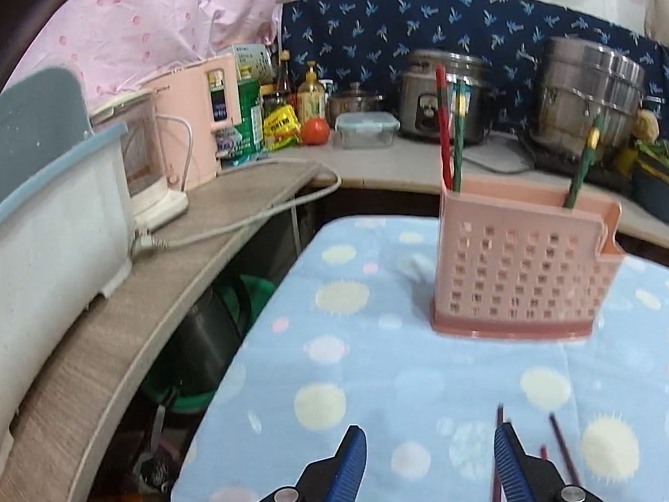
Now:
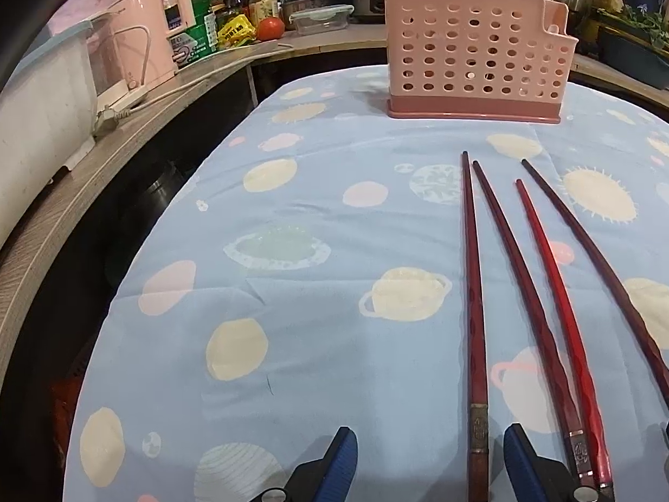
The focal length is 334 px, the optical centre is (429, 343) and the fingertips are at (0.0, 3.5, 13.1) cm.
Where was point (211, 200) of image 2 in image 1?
[264, 418]
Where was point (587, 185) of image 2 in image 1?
[602, 441]
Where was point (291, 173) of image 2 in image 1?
[341, 411]
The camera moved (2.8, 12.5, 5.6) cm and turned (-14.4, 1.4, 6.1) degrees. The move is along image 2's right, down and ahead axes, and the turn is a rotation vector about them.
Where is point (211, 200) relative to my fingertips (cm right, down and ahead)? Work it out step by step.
In image 1: (264, 418)
Lens distortion: too large to triangulate
Depth by eye ~ 20.1 cm
Right of the camera ~ -16.9 cm
Down from the camera ~ -11.1 cm
Offset = (right, down, depth) - fingertips = (-16.9, -11.1, 20.1) - (0.0, 3.5, 13.1) = (-16.9, -14.6, 7.0) cm
Would the fingertips close on that exact spot? no
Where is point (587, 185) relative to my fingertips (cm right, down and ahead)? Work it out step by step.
In image 1: (602, 441)
Lens distortion: too large to triangulate
Depth by eye ~ 21.9 cm
Right of the camera ~ 12.4 cm
Down from the camera ~ -12.4 cm
Offset = (right, down, depth) - fingertips = (12.4, -12.4, 21.9) - (0.0, 3.5, 13.1) = (12.4, -15.9, 8.8) cm
Would the fingertips close on that exact spot? no
